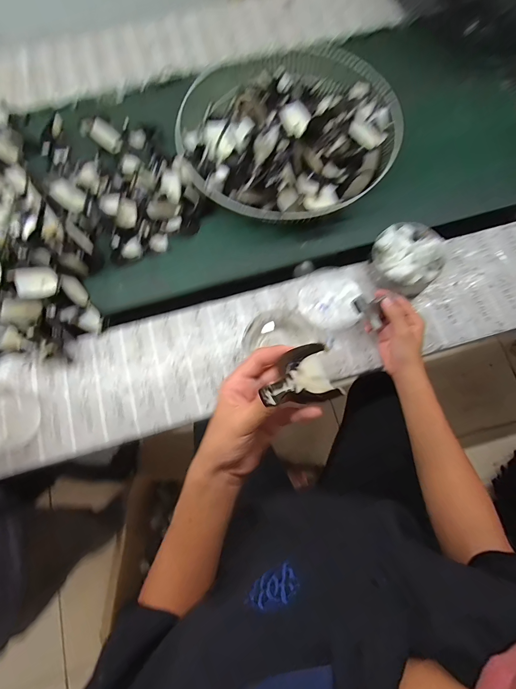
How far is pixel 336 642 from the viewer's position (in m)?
0.17

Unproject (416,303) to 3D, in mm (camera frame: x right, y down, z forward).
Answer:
(299, -78, 603)

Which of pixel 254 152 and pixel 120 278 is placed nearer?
pixel 254 152

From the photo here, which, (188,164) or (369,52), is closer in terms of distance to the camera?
(188,164)

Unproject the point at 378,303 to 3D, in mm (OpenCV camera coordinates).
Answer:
(194, -66, 513)

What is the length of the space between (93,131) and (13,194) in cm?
22.0

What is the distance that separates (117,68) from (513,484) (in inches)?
71.99

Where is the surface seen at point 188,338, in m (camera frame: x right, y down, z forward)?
(-0.126, -0.011, 0.580)

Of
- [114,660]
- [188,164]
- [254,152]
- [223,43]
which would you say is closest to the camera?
[114,660]

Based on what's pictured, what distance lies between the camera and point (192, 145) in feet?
2.11

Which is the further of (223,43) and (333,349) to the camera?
(223,43)

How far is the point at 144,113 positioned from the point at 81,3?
5.116ft

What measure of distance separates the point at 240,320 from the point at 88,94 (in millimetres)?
701

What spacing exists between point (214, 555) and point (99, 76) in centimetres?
103.8

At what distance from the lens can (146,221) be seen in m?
0.63

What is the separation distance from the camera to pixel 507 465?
4.130ft

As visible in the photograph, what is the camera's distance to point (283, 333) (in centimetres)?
56.9

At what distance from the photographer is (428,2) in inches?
32.07

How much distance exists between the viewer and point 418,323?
515 millimetres

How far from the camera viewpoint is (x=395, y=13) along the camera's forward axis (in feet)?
2.64

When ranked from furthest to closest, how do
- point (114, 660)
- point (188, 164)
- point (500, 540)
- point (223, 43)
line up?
point (223, 43), point (188, 164), point (500, 540), point (114, 660)

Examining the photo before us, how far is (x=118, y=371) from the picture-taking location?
1.855 feet

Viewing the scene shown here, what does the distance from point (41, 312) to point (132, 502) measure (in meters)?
0.72
